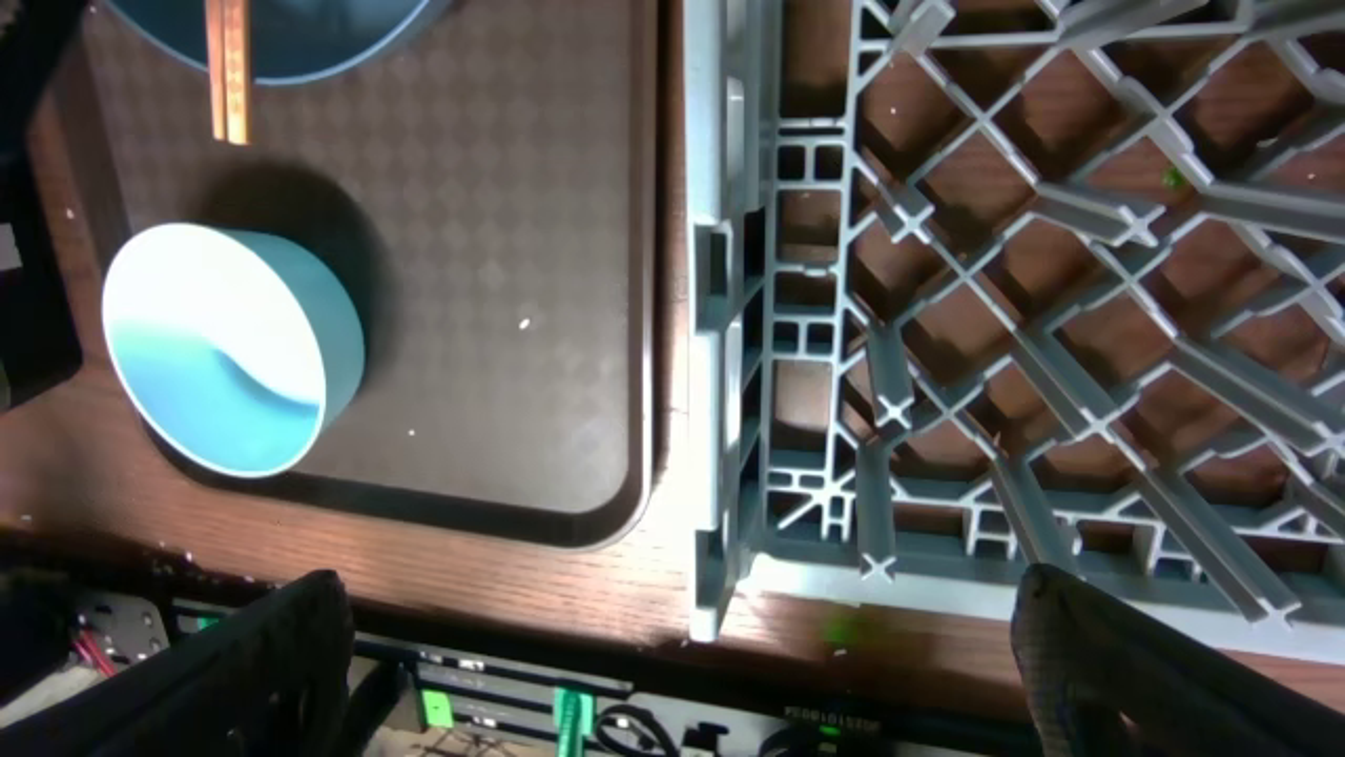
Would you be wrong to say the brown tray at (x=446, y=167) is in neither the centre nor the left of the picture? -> yes
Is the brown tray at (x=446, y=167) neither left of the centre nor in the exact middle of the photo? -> no
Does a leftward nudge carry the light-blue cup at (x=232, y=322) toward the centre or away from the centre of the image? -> away from the centre
